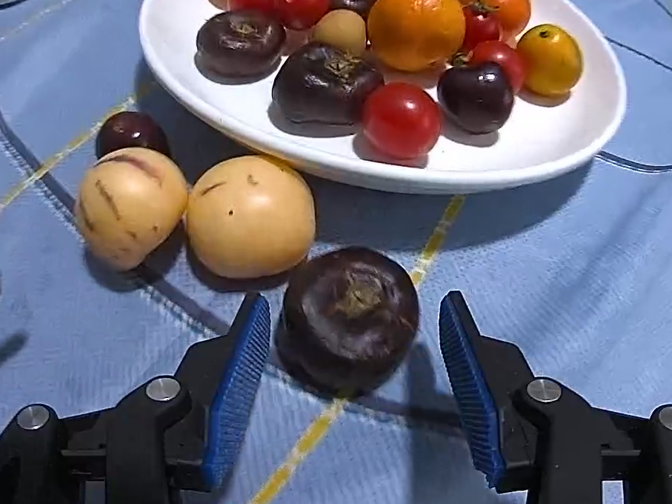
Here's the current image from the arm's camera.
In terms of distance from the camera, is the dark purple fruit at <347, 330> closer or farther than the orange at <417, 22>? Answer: closer
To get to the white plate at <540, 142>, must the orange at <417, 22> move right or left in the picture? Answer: right
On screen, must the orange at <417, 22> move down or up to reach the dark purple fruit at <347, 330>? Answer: down
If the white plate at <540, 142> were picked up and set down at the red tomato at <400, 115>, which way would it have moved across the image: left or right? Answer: left
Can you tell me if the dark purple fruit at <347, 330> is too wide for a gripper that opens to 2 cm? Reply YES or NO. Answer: YES
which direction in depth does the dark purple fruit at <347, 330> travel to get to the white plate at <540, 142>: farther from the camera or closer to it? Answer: farther
